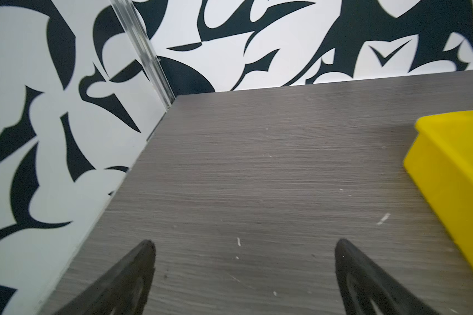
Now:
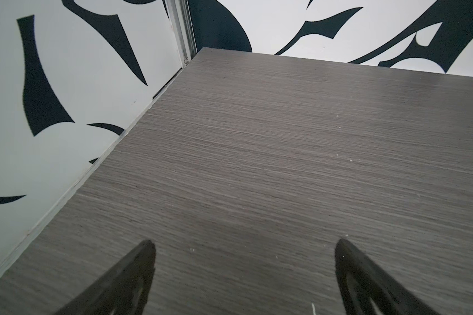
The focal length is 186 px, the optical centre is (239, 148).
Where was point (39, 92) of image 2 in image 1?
[74, 155]
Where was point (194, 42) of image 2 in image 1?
[172, 91]
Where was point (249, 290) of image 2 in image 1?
[205, 239]
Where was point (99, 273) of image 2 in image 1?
[124, 249]
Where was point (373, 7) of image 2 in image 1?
[287, 46]
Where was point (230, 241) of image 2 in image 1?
[196, 218]
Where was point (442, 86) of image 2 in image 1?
[347, 89]
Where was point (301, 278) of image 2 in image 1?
[234, 227]
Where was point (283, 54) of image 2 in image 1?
[236, 89]
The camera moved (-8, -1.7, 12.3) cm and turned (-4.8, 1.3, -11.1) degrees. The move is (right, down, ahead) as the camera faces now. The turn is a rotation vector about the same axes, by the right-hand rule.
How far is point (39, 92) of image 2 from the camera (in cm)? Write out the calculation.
Same point in image 1: (74, 155)
Lens distortion: small
Without the rotation = (74, 155) rotated by (4.8, -1.3, 11.1) degrees = (68, 106)
Shift in x = 68 − 39 = 29 px
Pixels from centre = 68 − 239 = -171 px
Depth = (focal length × move right − pixels from centre × move ahead) ÷ shift = (186 × (-8) − (-171) × 12.3) ÷ 29 = (-1488 − (-2103.3)) ÷ 29 = 615.3 ÷ 29 = 21.2 cm
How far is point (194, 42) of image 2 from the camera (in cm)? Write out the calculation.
Same point in image 1: (172, 91)
Lens distortion: small, but non-square pixels can throw off triangulation
Depth ≈ 45.8 cm
